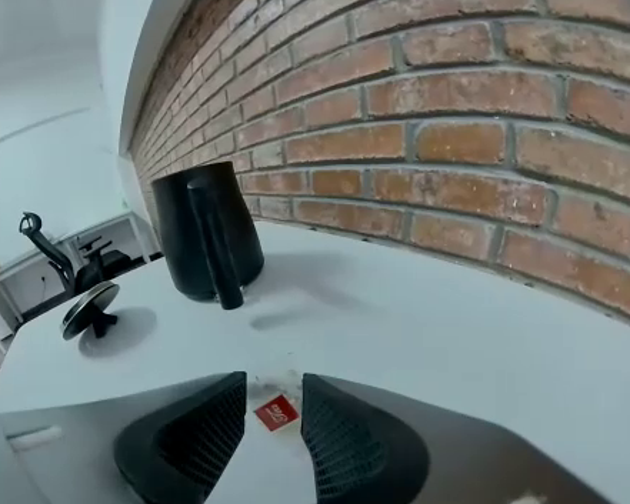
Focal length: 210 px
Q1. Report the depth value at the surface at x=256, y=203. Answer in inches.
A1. about 19.9 inches

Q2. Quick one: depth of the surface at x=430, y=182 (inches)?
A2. about 9.8 inches

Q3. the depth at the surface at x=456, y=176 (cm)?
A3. about 22.5 centimetres

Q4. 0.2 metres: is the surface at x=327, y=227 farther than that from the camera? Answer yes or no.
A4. yes

